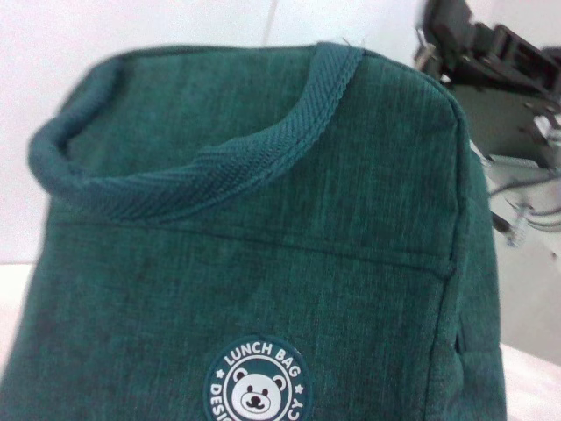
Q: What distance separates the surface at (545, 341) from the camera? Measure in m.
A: 1.299 m
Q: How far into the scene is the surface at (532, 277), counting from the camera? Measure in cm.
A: 132.0 cm
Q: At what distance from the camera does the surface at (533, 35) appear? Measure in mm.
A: 1331 mm
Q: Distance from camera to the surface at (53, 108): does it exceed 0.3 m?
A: yep
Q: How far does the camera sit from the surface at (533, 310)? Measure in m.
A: 1.316 m
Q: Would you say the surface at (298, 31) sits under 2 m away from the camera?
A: yep
